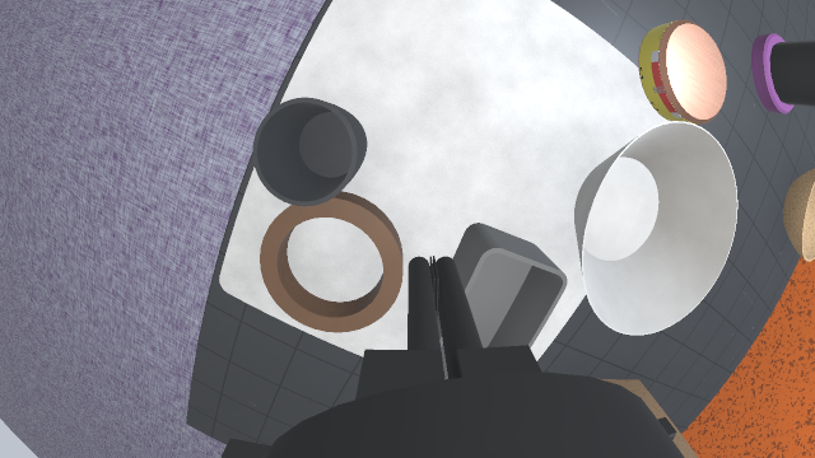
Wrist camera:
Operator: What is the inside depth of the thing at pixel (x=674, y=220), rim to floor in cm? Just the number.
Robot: 6.9
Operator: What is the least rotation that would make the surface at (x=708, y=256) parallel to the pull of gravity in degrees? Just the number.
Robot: 23
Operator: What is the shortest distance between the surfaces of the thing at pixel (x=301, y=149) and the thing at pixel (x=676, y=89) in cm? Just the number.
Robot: 21.7
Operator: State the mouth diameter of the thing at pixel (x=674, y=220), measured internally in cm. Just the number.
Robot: 14.7
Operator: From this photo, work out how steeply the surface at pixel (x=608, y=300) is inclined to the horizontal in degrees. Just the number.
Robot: 67
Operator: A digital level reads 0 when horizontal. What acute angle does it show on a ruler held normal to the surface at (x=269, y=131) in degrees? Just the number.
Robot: 1
